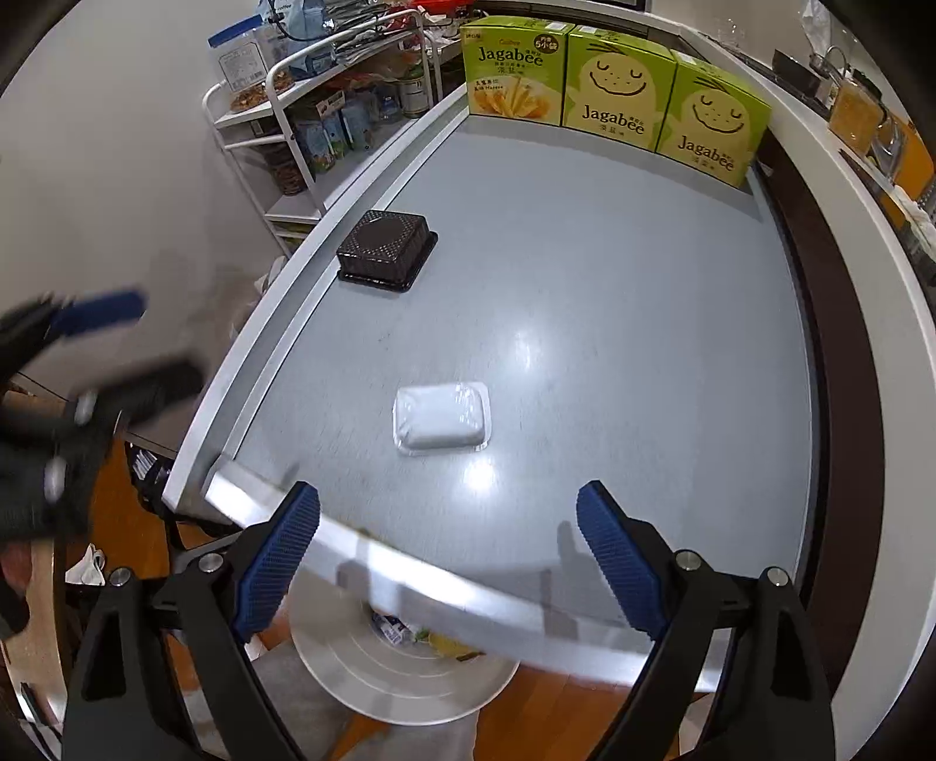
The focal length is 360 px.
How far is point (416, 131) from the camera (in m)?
0.271
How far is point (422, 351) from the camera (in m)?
0.197
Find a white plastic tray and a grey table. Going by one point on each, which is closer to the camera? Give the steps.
White plastic tray: at (442, 416), depth: about 16.5 cm
Grey table: at (585, 293), depth: about 20.2 cm
Comparison: 16.5 < 20.2
Answer: white plastic tray
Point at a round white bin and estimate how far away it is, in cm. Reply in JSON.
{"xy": [404, 679], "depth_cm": 36.9}
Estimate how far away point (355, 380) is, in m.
0.195
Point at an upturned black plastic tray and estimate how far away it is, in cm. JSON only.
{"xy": [386, 252], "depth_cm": 20.2}
